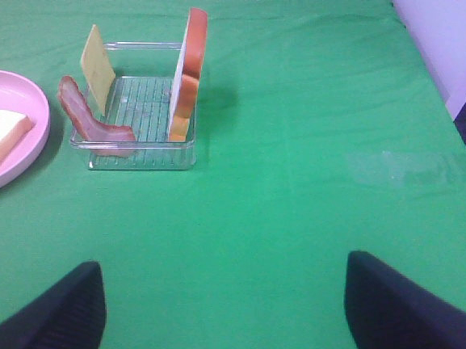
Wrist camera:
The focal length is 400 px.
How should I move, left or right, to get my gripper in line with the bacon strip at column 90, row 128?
Left
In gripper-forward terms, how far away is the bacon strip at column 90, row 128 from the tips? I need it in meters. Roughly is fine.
0.36 meters
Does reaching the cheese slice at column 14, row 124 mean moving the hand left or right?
Left
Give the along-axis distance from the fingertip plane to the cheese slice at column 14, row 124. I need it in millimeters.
369 millimeters
